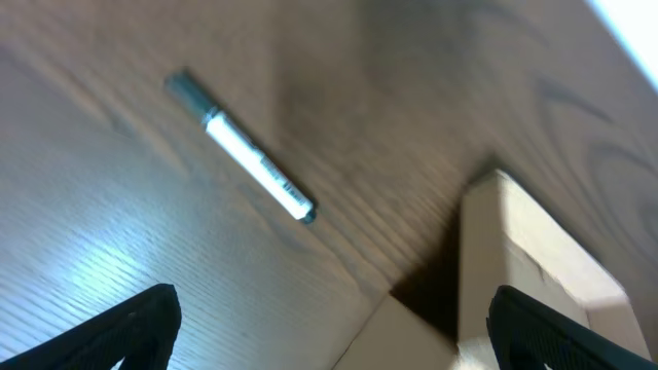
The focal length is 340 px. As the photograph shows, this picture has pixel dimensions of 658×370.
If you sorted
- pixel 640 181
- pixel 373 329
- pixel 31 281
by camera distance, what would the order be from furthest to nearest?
1. pixel 640 181
2. pixel 373 329
3. pixel 31 281

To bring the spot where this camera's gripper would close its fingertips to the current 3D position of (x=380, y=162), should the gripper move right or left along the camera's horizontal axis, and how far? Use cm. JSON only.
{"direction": "right", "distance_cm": 4.2}

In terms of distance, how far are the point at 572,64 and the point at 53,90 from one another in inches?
17.07

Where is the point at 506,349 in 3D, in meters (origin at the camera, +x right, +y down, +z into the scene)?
(0.046, 0.043, 0.087)

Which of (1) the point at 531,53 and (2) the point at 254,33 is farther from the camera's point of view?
(1) the point at 531,53

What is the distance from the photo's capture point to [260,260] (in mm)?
260

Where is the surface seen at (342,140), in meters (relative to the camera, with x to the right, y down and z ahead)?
(0.009, -0.036, 0.268)

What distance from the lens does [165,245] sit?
0.787 ft

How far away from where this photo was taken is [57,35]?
0.210m

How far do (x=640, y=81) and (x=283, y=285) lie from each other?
0.421 m

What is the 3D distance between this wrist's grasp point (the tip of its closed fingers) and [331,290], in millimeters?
191

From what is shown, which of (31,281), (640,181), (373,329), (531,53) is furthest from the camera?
(640,181)

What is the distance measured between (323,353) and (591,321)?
0.884ft

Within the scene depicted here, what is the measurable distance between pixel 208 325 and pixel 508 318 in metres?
0.231

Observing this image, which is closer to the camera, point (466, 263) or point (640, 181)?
point (466, 263)

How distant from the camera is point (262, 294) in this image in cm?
26.3

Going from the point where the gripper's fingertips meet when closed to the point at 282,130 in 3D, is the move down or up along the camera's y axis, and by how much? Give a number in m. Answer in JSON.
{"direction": "up", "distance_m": 0.076}

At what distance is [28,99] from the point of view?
0.210 meters

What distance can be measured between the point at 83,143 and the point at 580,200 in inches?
17.50

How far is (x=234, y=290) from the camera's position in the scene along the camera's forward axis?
257 mm

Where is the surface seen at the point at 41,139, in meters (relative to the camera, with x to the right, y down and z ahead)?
(-0.188, -0.030, 0.213)

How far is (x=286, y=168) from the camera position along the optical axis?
10.17 inches

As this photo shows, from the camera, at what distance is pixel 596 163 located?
34.6cm

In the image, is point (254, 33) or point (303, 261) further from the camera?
point (303, 261)

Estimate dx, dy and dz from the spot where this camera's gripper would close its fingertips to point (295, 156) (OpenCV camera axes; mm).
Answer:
(-27, -56, 164)

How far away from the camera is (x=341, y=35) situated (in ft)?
0.852

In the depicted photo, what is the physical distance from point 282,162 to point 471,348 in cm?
17.8
